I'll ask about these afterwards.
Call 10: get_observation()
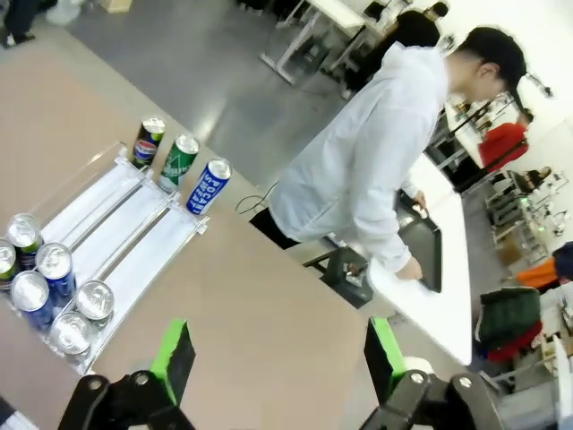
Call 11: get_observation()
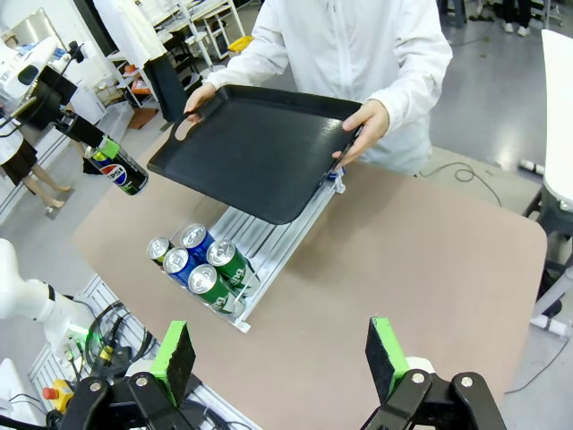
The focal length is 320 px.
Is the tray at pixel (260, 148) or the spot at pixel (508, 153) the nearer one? tray at pixel (260, 148)
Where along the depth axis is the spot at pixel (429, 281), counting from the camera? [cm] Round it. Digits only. 54
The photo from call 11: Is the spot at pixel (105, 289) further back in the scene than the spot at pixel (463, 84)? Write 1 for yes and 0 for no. 0
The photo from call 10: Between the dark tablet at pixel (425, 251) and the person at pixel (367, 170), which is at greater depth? dark tablet
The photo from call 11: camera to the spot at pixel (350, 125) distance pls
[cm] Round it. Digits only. 50
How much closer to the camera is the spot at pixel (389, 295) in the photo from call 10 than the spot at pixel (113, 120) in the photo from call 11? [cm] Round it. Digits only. 192
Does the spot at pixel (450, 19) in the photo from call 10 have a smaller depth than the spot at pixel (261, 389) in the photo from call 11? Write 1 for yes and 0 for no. 0
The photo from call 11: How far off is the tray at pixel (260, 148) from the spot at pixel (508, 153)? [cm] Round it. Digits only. 184
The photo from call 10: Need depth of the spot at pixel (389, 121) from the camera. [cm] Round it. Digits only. 71
